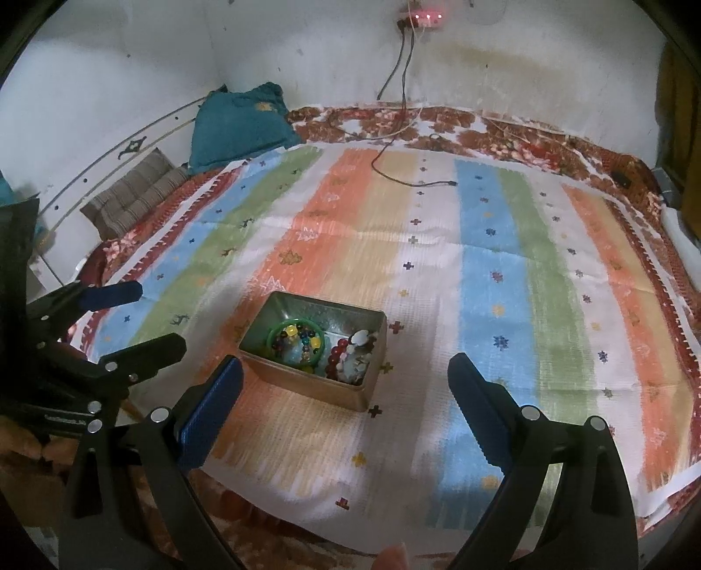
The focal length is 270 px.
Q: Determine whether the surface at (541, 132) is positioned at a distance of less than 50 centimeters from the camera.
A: nope
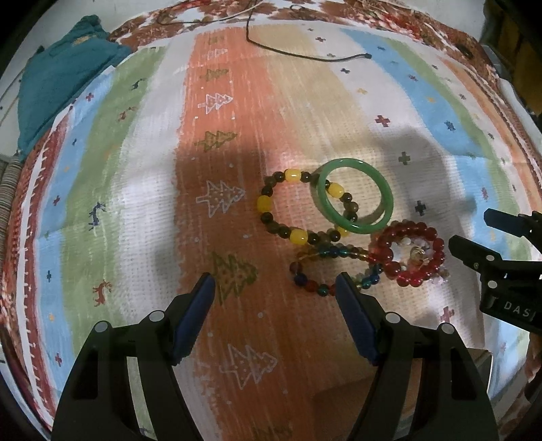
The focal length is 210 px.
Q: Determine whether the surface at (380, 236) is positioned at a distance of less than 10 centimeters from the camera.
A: nope
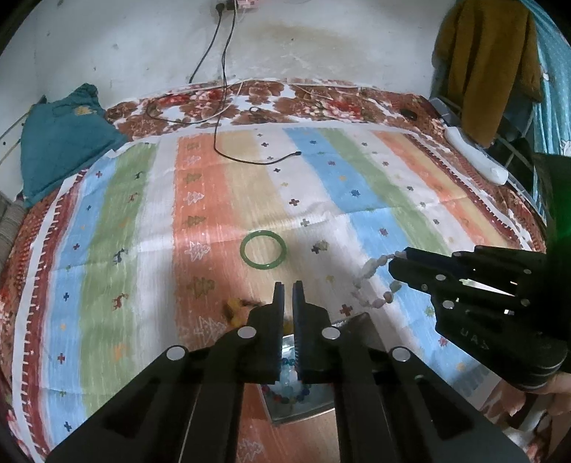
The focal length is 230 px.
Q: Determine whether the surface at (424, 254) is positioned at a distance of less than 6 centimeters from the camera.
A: nope
